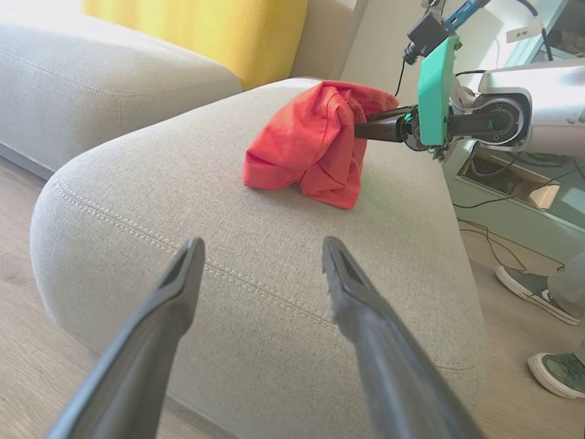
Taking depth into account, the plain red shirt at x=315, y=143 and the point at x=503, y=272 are 1049 mm apart.
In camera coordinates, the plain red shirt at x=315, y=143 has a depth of 292 mm.
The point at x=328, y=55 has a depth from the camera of 1128 mm.
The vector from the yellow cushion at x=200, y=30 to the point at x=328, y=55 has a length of 479 mm.
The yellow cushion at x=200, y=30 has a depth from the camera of 948 mm.
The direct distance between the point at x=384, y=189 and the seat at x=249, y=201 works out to 209 mm.
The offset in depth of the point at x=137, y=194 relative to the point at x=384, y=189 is -126 mm.
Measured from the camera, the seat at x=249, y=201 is 332 mm away.
